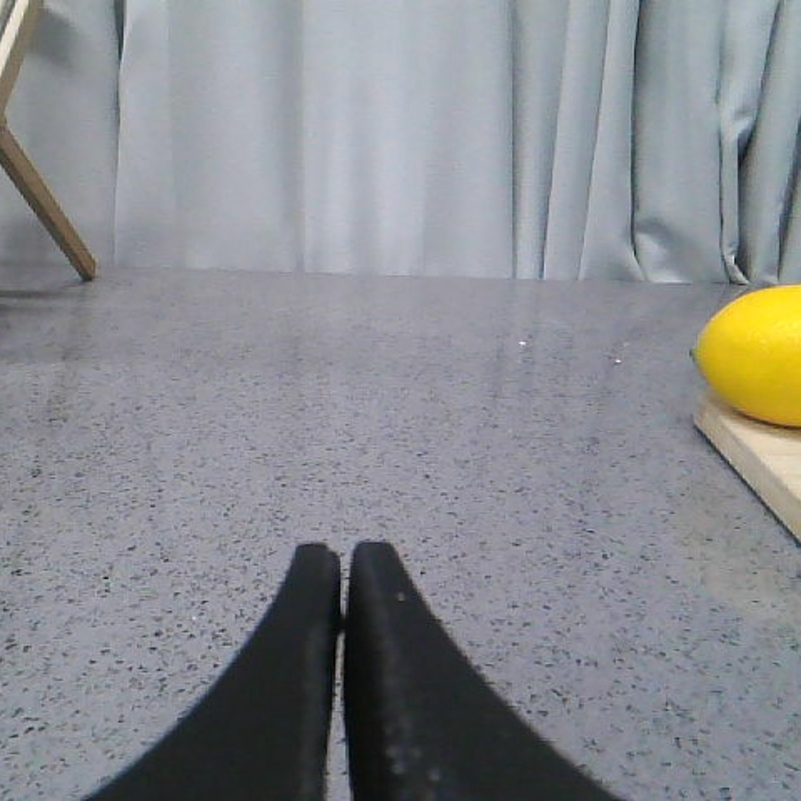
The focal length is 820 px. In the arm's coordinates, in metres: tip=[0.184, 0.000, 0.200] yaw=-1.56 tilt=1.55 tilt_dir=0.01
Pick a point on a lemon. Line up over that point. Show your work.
Lemon: at (788, 351)
Spot straight below the gripper: below the image
Gap right in the image ≈ 0.199 m
Gap up in the image ≈ 0.245 m
Image right, in the arm's axes = (cos(yaw), sin(yaw)) = (cos(-1.56), sin(-1.56)) = (0.011, -1.000)
Image up, in the arm's axes = (-sin(yaw), cos(yaw)) = (1.000, 0.011)
Move = gap right · image right + gap up · image up = 0.199 · (0.011, -1.000) + 0.245 · (1.000, 0.011) = (0.247, -0.196) m
New position = tip + move = (0.184, 0.000) + (0.247, -0.196) = (0.431, -0.196) m
Distance to move = √(0.247² + (-0.196)²) = 0.315 m
Lined up before moving (within 0.02 m)? 0.315 ≥ 0.02, so no
